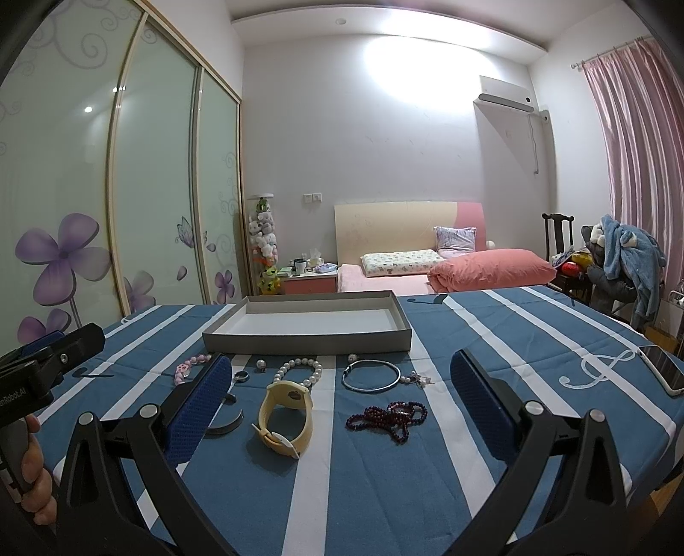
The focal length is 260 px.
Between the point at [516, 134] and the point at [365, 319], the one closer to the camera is the point at [365, 319].
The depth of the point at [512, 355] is 310 millimetres.
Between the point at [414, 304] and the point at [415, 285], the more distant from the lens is the point at [415, 285].
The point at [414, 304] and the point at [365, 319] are 131 millimetres apart.
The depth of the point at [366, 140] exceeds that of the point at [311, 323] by 1760 millimetres.
